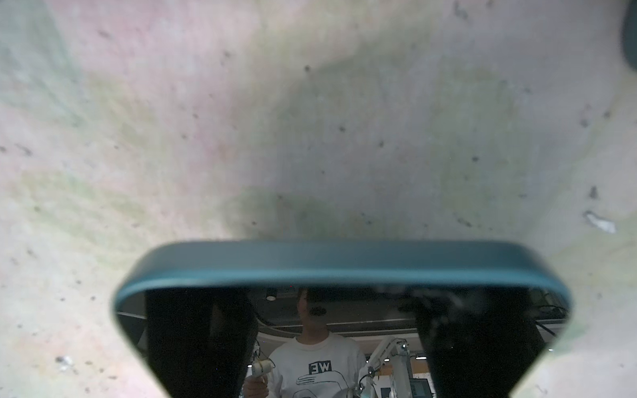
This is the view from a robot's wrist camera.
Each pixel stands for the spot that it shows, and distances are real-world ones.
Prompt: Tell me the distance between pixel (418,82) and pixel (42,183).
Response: about 10.3cm

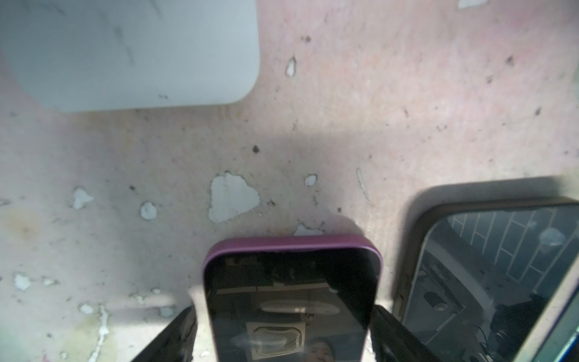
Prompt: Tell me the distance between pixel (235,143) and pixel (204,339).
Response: about 9.2cm

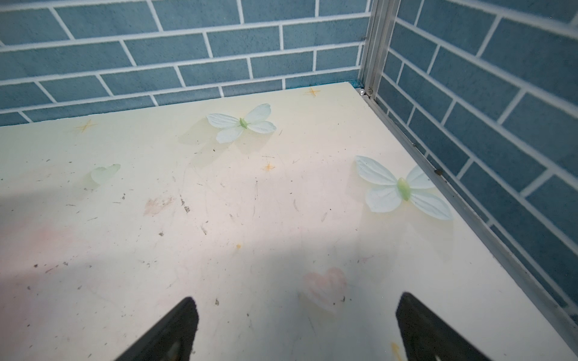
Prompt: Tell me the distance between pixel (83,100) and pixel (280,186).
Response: about 40.2cm

